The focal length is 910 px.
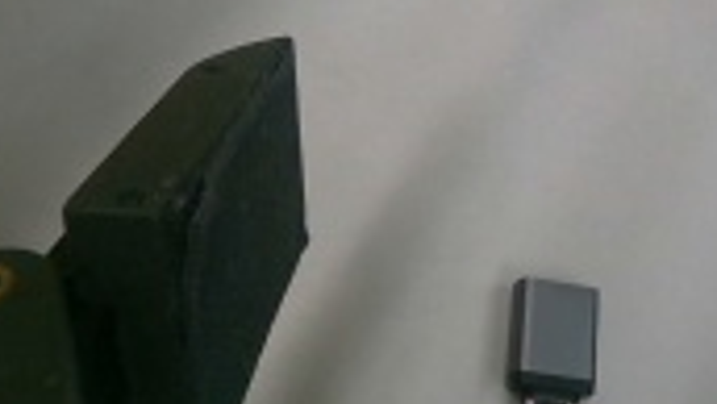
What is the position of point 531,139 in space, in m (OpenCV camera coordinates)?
(0.034, -0.012, 0.175)

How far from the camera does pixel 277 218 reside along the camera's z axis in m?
0.096

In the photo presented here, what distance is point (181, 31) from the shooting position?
17.3 centimetres

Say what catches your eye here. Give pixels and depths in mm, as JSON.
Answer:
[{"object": "adapter", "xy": [552, 347], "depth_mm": 154}]

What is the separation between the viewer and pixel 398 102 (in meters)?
0.173

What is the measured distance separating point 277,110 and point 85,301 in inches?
1.12

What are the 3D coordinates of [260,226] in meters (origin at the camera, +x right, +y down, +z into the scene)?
(-0.009, 0.002, 0.091)

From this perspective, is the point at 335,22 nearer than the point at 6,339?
No

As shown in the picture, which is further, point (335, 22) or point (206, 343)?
point (335, 22)

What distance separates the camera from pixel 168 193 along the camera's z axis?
0.244 ft

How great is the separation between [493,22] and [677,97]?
0.042 metres

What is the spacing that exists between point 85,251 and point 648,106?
0.135m

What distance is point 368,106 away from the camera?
17.3 centimetres

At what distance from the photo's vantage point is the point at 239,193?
84 millimetres

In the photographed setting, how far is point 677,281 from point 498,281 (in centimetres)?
3.5

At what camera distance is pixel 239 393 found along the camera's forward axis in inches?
3.43

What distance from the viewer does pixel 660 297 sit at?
16.7cm
